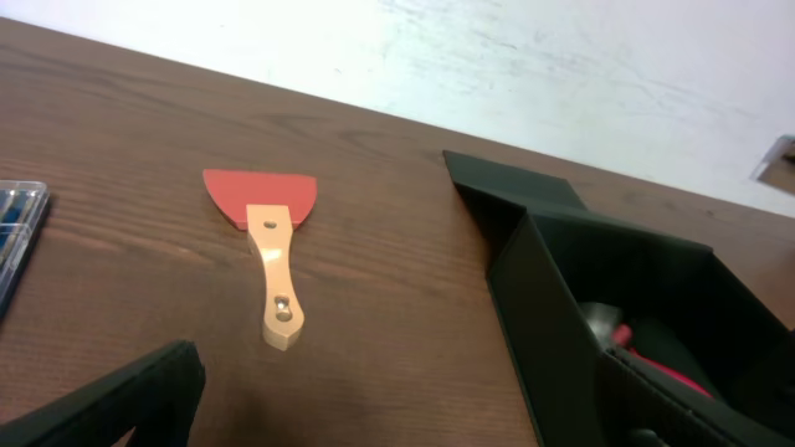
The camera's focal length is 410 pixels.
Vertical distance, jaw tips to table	15 centimeters
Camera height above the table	23 centimeters
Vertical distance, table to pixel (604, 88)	12 centimeters
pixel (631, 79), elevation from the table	14 centimeters
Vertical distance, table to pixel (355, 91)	2 centimeters
